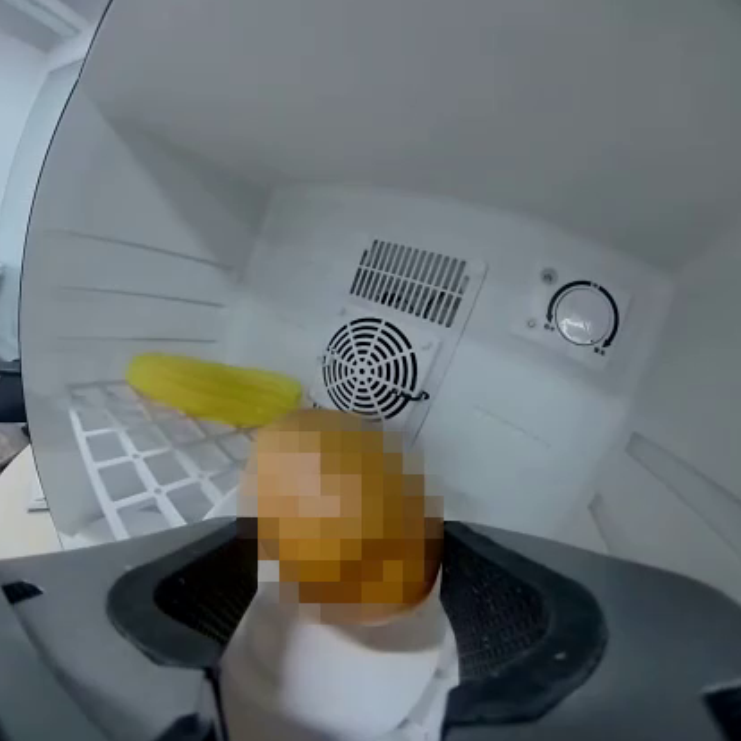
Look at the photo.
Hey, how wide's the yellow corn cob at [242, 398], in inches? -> I'd put it at 1.8 in.
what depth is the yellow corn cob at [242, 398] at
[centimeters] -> About 21.0 cm from the camera.
